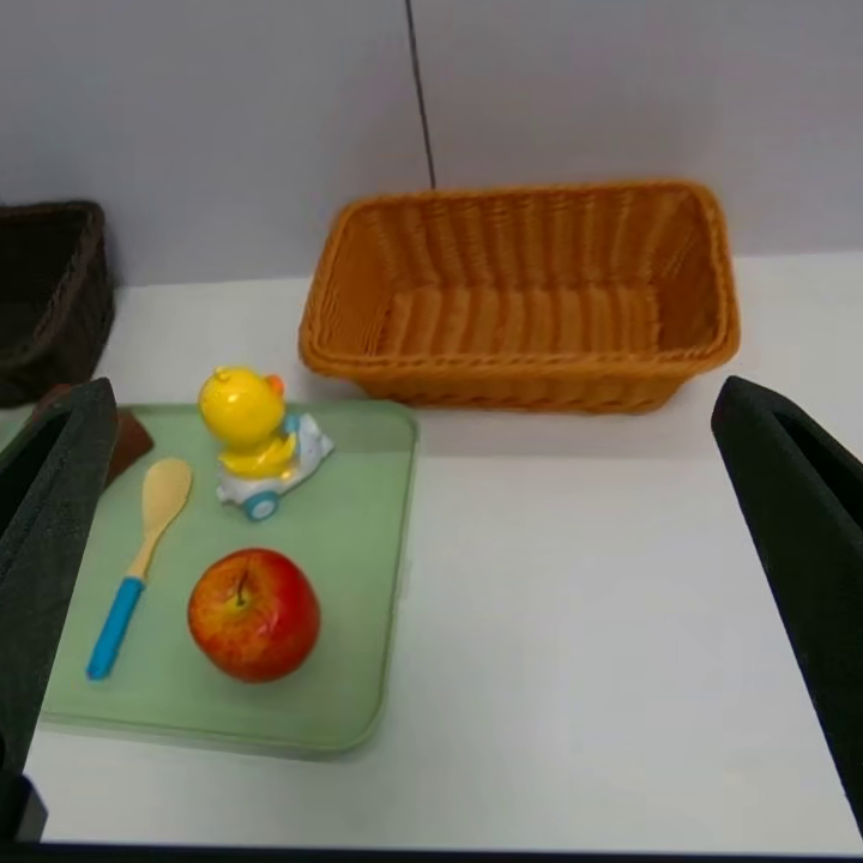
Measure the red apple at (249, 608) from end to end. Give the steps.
Actual size ≈ 8.0 cm
Opposite edges: (209, 568), (303, 662)
Size in the image = √((303 − 209)² + (662 − 568)²) = 133 px
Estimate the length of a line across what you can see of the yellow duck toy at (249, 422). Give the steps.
Actual size ≈ 5.1 cm
Opposite edges: (212, 433), (286, 412)
Size in the image = √((286 − 212)² + (433 − 412)²) = 77 px
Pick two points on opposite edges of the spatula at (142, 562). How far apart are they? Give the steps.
Actual size ≈ 17.2 cm
Opposite edges: (109, 673), (175, 458)
Size in the image = √((175 − 109)² + (673 − 458)²) = 225 px
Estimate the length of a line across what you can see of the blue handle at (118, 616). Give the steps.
Actual size ≈ 7.3 cm
Opposite edges: (94, 679), (134, 578)
Size in the image = √((134 − 94)² + (679 − 578)²) = 109 px
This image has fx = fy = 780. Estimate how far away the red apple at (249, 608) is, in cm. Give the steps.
Depth = focal length × actual size ÷ size in the image = 780 × 8.0 ÷ 133 = 46.9 cm
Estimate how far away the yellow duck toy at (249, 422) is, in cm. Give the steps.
Depth = focal length × actual size ÷ size in the image = 780 × 5.1 ÷ 77 = 51.7 cm
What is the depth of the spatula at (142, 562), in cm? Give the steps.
Depth = focal length × actual size ÷ size in the image = 780 × 17.2 ÷ 225 = 59.6 cm
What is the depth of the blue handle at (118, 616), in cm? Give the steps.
Depth = focal length × actual size ÷ size in the image = 780 × 7.3 ÷ 109 = 52.2 cm
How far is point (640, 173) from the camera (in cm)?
59.1
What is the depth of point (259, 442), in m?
0.528
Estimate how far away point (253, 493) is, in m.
0.554
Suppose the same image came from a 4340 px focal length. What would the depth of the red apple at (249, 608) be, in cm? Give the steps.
Depth = focal length × actual size ÷ size in the image = 4340 × 8.0 ÷ 133 = 261.1 cm
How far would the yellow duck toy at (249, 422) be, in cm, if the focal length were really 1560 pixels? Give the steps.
Depth = focal length × actual size ÷ size in the image = 1560 × 5.1 ÷ 77 = 103.3 cm
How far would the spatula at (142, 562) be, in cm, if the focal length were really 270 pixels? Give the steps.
Depth = focal length × actual size ÷ size in the image = 270 × 17.2 ÷ 225 = 20.6 cm
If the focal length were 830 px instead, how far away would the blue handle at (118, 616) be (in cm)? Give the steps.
Depth = focal length × actual size ÷ size in the image = 830 × 7.3 ÷ 109 = 55.6 cm
